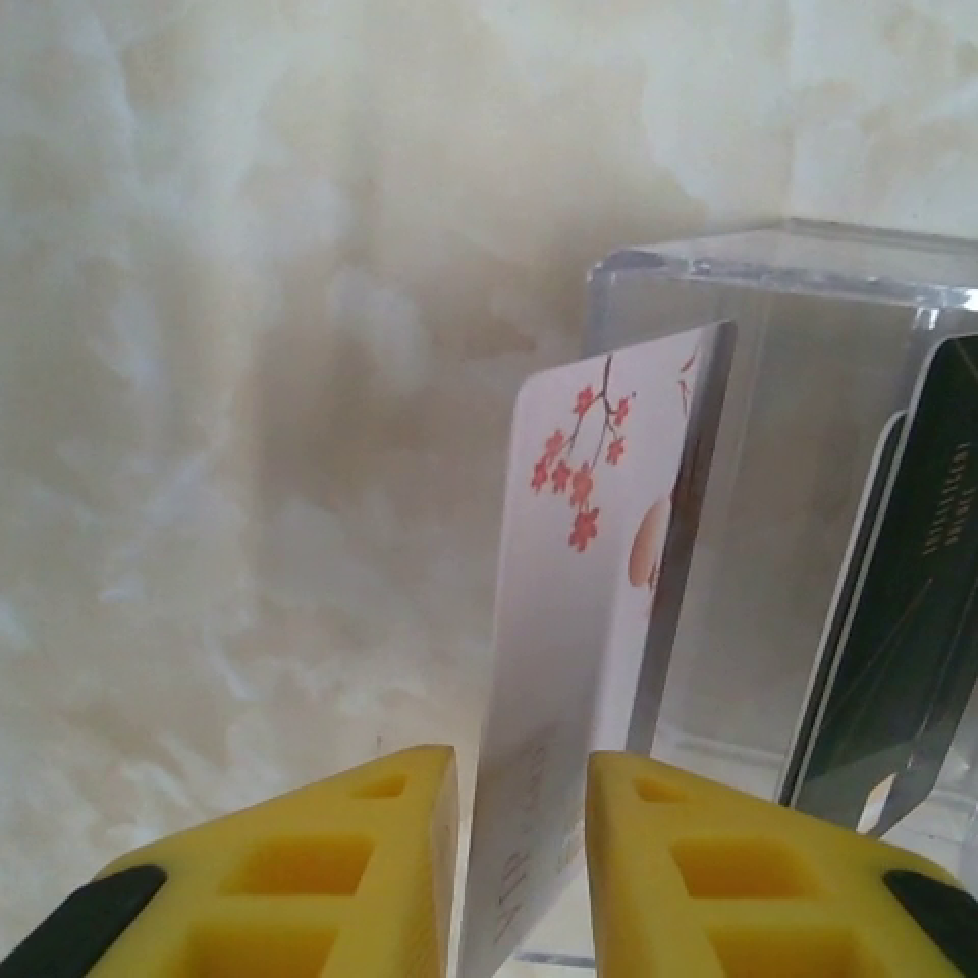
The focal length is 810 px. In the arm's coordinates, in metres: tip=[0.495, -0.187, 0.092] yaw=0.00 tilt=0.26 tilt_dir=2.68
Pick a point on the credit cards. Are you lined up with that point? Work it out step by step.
Credit cards: at (591, 530)
Spot straight below the gripper: (523, 788)
Offset right in the picture ≈ 0.005 m
Offset up in the picture ≈ 0.029 m
Picture right, in the arm's axes = (cos(yaw), sin(yaw)) = (cos(0.00), sin(0.00)) = (1.000, 0.000)
Picture up, in the arm's axes = (-sin(yaw), cos(yaw)) = (0.000, 1.000)
Move = offset right × picture right + offset up × picture up = 0.005 × (1.000, 0.000) + 0.029 × (0.000, 1.000) = (0.005, 0.029) m
Target = tip + move = (0.495, -0.187) + (0.005, 0.029) = (0.500, -0.158) m
Distance to move = √(0.005² + 0.029²) = 0.029 m
Lined up (within 0.02 m)? 0.029 ≥ 0.02, so no
